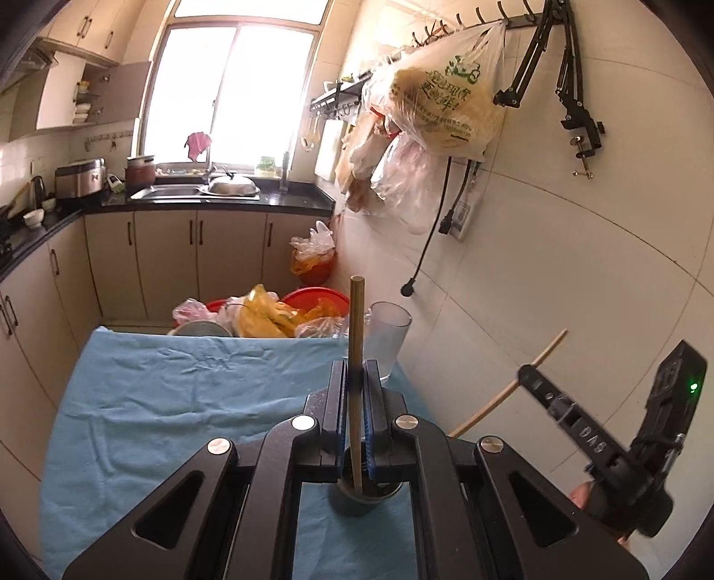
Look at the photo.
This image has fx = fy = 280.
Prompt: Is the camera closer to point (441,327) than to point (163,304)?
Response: yep

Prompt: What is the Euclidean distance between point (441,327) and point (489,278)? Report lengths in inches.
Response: 7.3

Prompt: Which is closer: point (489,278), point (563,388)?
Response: point (563,388)

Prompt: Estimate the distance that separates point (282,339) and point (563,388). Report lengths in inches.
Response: 22.0

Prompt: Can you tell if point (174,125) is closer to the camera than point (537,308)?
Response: nope

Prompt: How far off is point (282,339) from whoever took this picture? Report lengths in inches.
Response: 22.8

